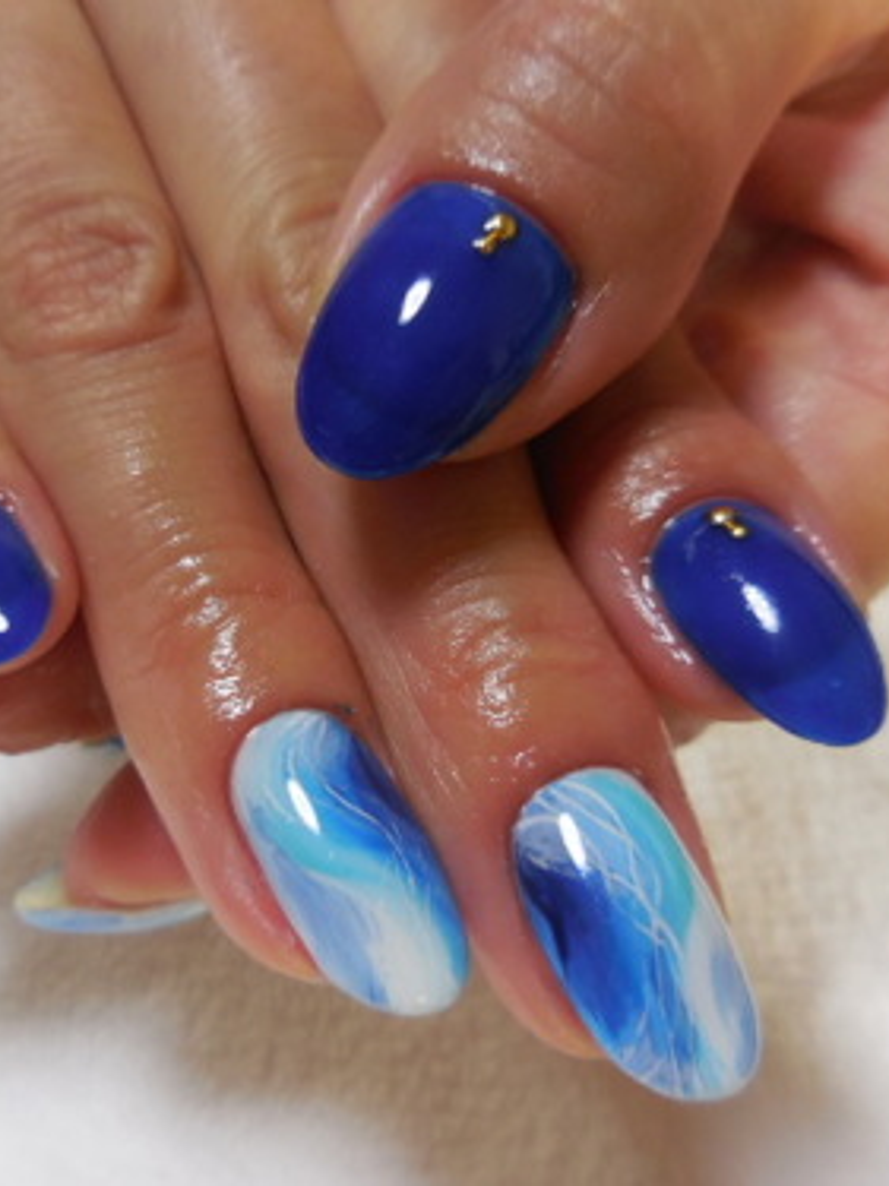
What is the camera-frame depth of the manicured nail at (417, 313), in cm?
8.9
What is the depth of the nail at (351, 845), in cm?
8.9
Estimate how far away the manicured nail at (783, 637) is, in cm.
9.3
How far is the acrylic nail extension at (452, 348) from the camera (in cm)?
8.9
